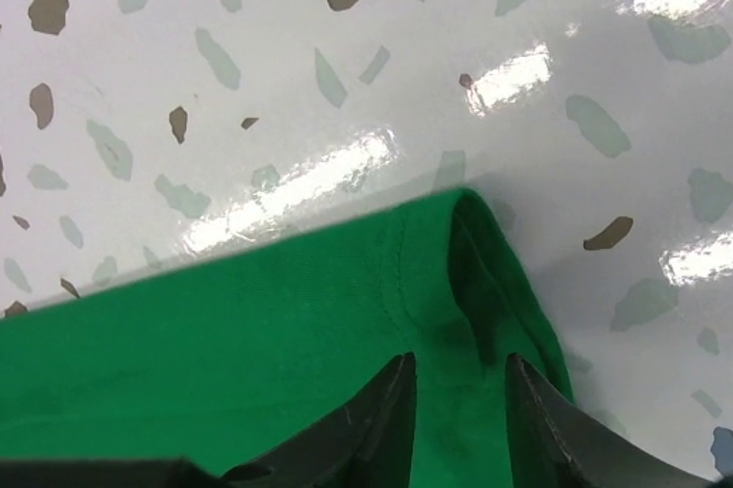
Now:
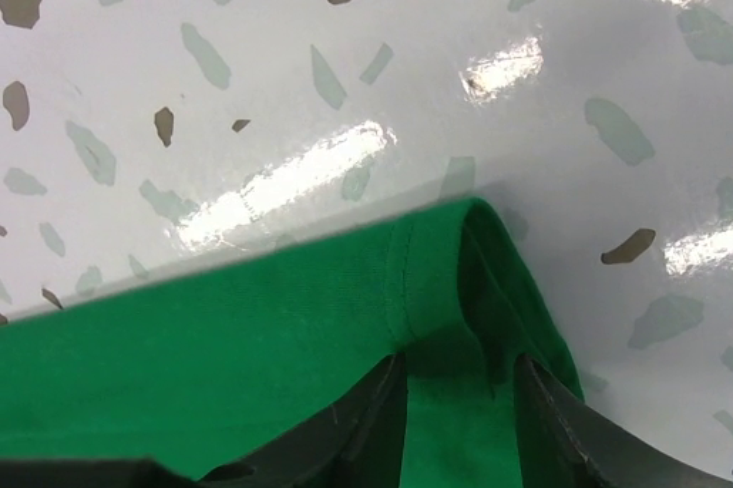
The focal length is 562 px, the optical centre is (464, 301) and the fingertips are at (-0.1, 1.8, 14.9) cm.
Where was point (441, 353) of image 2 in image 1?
[434, 334]
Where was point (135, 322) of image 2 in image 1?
[148, 309]
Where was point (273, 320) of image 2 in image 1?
[278, 305]
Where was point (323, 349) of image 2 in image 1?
[324, 332]
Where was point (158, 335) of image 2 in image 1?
[169, 321]
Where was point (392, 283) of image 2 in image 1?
[388, 267]
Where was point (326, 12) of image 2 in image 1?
[329, 17]
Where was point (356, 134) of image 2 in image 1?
[356, 130]
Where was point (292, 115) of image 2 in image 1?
[297, 113]
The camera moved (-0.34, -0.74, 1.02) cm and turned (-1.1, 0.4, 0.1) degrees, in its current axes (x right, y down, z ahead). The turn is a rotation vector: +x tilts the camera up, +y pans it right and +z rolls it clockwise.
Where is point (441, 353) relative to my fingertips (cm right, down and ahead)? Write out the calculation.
Match in image 1: (434, 334)
Lens distortion: small
With the camera's turn undone = (434, 334) rotated by (1.1, -0.4, -0.1) degrees = (430, 323)
Shift in y = 323 - 353 = -30 px
Pixels from centre = 323 - 301 = 22 px
Depth = (focal length · move down - pixels from centre · move ahead) / shift = (562 · (-0.74) - 22 · 1.02) / (-30) = (-415.88 - 22.44) / (-30) = -438.32 / (-30) = 14.6 cm
Right of the camera = (x - centre x) · depth / focal length = (441 - 464) · 14.6 / 562 = -0.6 cm
Down from the camera = (y - centre y) · depth / focal length = (353 - 301) · 14.6 / 562 = 1.4 cm
From the fingertips = (right, down, depth) - fingertips = (-0.6, 1.4, 14.6) - (-0.1, 1.8, 14.9) = (-0.5, -0.4, -0.3) cm
Between the fingers? yes
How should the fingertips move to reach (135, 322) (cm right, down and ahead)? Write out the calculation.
Match in image 1: (148, 309)
Lens distortion: small
With the camera's turn undone = (148, 309) rotated by (1.1, -0.4, -0.1) degrees = (143, 299)
Shift in y = 299 - 322 = -23 px
Pixels from centre = 299 - 301 = -2 px
Depth = (focal length · move down - pixels from centre · move ahead) / shift = (562 · (-0.74) - (-2) · 1.02) / (-23) = (-415.88 - (-2.04)) / (-23) = -413.84 / (-23) = 18.0 cm
Right of the camera = (x - centre x) · depth / focal length = (135 - 464) · 18.0 / 562 = -10.5 cm
Down from the camera = (y - centre y) · depth / focal length = (322 - 301) · 18.0 / 562 = 0.7 cm
From the fingertips = (right, down, depth) - fingertips = (-10.5, 0.7, 18.0) - (-0.1, 1.8, 14.9) = (-10.4, -1.1, 3.1) cm
Between the fingers? no
